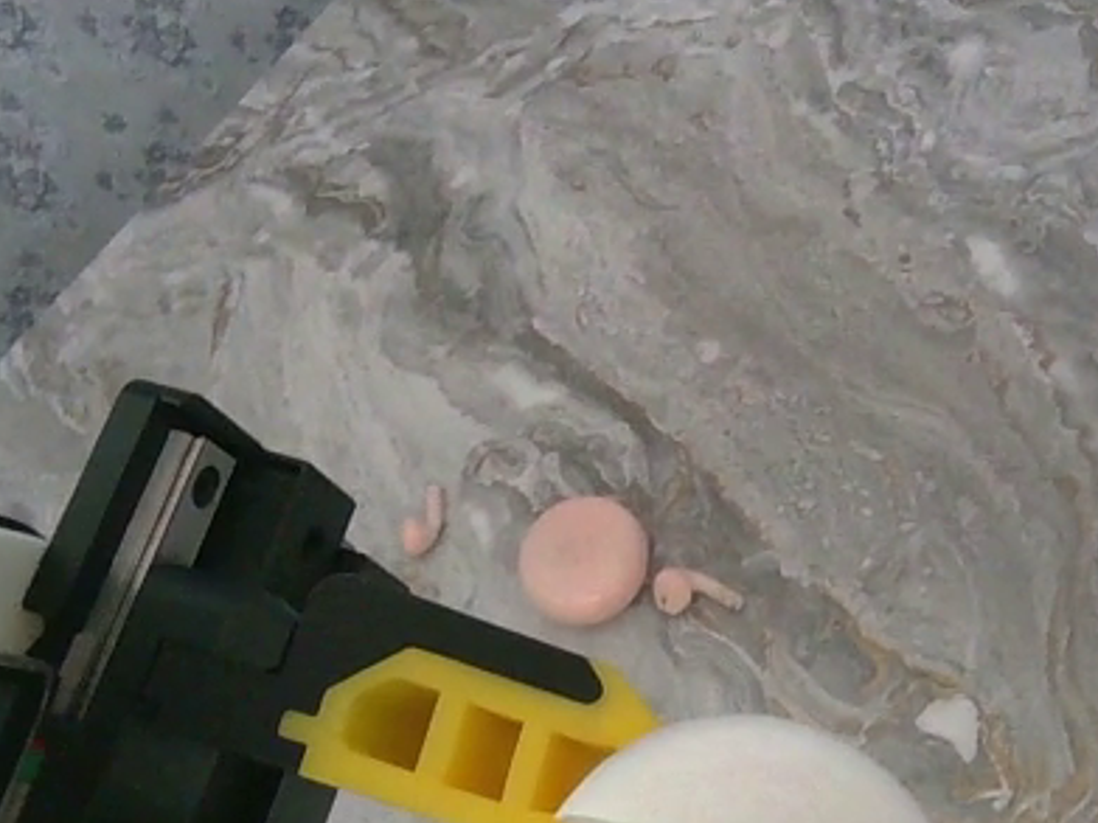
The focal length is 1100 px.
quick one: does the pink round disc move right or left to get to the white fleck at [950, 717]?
right
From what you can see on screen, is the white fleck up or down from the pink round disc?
down
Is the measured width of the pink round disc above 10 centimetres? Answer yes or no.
No.
